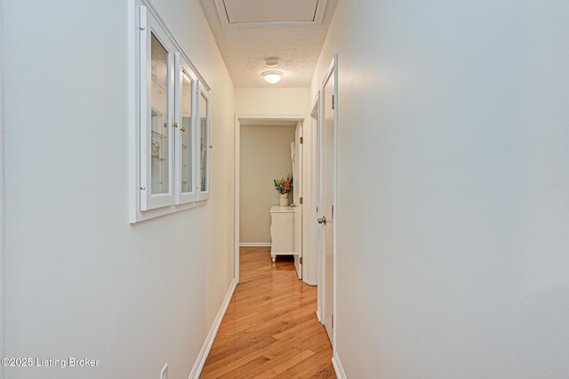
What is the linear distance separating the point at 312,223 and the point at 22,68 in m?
3.48

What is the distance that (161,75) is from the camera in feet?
4.67

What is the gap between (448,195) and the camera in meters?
0.81

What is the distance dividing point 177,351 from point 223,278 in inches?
60.0

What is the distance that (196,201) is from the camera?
212cm

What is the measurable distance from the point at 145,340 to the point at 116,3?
117cm

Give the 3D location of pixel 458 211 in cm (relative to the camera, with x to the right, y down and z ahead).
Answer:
(39, 5, 77)

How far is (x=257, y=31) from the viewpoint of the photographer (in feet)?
8.91

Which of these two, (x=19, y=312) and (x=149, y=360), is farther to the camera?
(x=149, y=360)

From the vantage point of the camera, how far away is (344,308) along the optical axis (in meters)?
2.04

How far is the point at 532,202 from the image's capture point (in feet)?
1.80

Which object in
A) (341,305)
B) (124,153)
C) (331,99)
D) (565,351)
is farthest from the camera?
(331,99)

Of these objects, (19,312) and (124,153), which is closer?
(19,312)

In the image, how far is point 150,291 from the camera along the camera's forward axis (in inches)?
53.3

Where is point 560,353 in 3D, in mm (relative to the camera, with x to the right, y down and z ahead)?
(409, 243, 506)

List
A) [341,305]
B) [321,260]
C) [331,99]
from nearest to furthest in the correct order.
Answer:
[341,305] < [331,99] < [321,260]

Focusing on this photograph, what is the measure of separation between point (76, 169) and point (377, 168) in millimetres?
1053

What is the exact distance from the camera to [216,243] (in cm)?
289

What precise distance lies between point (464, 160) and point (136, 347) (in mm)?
1201

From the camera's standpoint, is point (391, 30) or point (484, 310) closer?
point (484, 310)

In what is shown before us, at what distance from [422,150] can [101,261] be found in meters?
0.96

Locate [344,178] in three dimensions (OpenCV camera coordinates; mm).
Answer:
(361, -67, 2057)

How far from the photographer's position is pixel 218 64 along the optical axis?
2986mm
